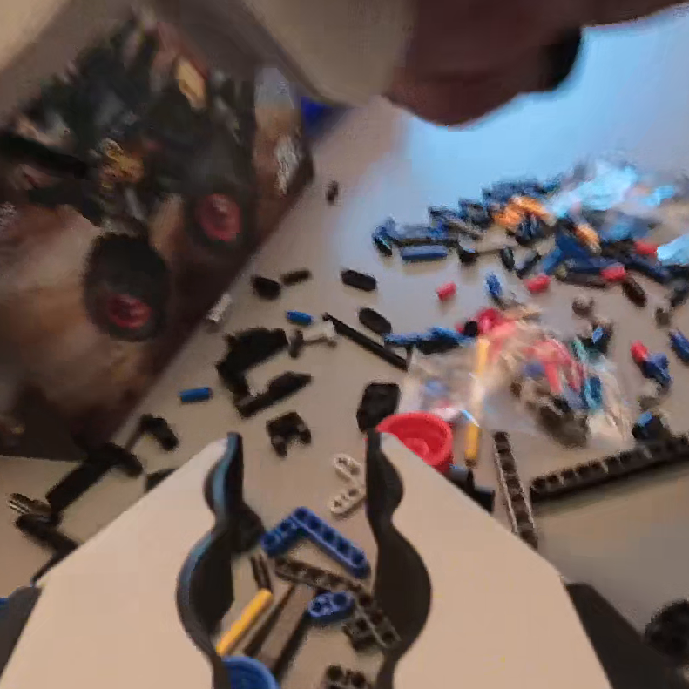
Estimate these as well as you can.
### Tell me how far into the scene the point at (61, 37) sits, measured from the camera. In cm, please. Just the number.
10.9

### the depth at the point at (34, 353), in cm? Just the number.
28.5

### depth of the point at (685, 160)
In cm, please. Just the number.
42.3

